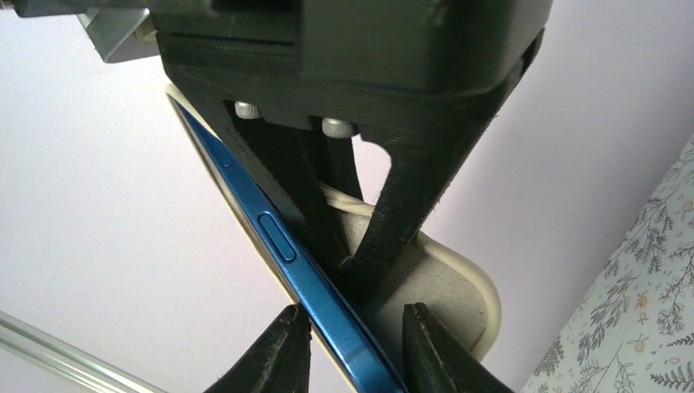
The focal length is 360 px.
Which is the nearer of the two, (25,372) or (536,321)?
(536,321)

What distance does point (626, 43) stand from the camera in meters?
0.347

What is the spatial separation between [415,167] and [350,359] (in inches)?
1.91

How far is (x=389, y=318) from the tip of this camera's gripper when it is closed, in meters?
0.010

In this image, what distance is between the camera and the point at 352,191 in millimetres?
113

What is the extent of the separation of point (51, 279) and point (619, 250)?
0.732m

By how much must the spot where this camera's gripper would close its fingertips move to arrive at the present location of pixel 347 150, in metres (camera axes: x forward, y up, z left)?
(0.017, 0.049, 0.002)

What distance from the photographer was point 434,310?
0.296 feet

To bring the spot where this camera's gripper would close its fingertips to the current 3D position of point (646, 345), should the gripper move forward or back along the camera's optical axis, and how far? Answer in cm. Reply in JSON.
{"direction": "forward", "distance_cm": 20.5}

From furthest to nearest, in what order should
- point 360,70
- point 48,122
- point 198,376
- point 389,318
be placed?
point 198,376
point 48,122
point 389,318
point 360,70

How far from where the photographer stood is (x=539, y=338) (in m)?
0.428

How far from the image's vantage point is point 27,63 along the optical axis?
42.5 cm

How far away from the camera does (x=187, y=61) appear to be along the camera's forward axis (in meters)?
0.067

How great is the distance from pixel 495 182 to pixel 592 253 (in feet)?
0.451

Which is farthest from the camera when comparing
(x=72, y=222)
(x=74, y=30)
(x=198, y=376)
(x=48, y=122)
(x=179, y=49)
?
(x=198, y=376)

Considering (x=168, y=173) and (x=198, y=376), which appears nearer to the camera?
(x=168, y=173)

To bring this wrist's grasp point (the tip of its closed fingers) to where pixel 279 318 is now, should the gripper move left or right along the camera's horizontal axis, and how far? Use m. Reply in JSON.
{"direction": "left", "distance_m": 0.018}

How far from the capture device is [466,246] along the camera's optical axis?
16.32 inches

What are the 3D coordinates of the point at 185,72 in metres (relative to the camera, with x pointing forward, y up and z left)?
(0.069, 0.024, 0.032)

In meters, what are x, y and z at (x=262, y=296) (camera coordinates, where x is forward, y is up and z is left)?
(0.464, -0.133, 0.113)

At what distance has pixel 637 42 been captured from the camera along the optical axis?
0.346m

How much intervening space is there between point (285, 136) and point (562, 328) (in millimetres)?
452

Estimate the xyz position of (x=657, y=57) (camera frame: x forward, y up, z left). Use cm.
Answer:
(34.7, 13.6, -30.6)

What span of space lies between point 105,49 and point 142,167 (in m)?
0.387

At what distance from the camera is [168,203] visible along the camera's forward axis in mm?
450

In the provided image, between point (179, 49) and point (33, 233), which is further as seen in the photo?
point (33, 233)

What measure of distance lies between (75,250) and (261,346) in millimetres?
555
